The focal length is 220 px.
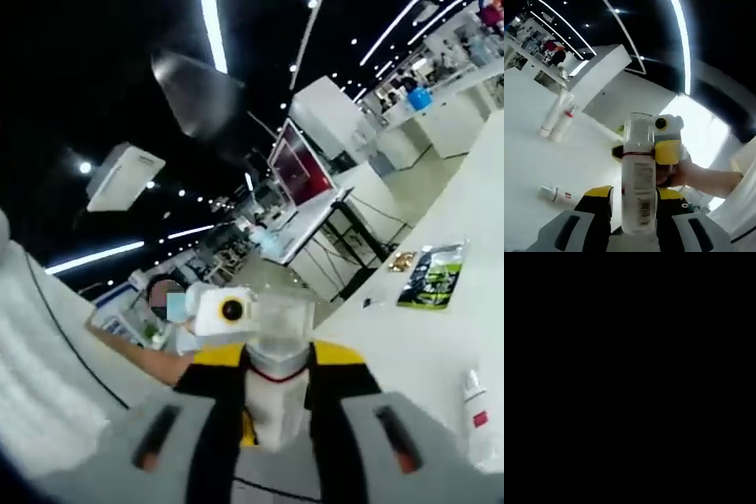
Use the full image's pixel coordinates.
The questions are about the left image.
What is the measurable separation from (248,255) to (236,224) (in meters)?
0.793

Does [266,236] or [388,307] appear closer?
[388,307]

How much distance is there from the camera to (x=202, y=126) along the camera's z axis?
73.3 centimetres

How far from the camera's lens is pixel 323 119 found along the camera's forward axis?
3781 millimetres

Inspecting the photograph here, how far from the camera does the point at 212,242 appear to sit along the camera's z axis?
5.307 meters

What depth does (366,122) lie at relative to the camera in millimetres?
3068

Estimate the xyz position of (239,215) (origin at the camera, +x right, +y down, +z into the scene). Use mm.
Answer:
(-308, -836, 5053)

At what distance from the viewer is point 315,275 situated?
76.19 inches

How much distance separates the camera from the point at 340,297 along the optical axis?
185.8cm

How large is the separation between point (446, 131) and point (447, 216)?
262.1 centimetres

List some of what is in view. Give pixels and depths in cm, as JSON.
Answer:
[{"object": "packet", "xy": [433, 275], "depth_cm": 29.1}]

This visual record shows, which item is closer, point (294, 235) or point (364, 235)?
point (294, 235)

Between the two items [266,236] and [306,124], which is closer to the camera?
[266,236]

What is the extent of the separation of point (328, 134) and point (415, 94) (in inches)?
94.40

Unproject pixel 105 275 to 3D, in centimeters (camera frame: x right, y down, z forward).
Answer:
(-381.1, 62.5, 476.1)

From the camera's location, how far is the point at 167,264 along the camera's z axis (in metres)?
5.565

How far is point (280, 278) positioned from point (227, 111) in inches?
129.65

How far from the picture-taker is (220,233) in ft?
17.164
